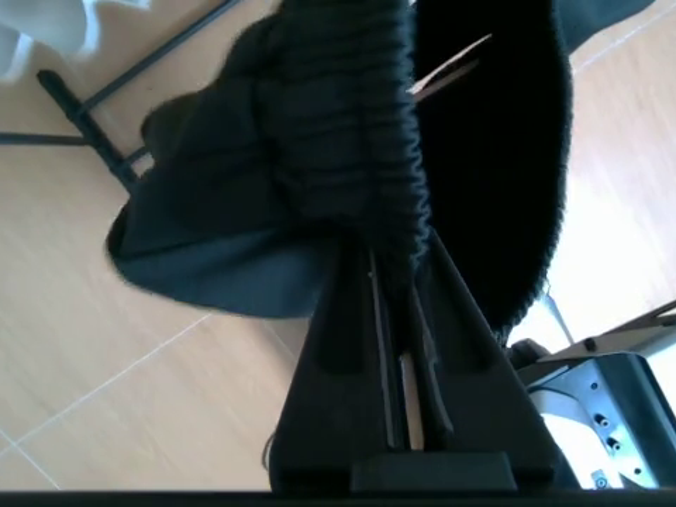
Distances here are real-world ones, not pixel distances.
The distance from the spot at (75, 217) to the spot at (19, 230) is 0.16 metres.
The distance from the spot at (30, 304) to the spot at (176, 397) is 0.48 metres.
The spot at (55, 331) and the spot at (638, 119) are 1.73 metres apart.
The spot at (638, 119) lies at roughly 1.25 metres from the camera.
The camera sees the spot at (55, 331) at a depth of 1.30 metres.
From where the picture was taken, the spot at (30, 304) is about 1.29 metres away.
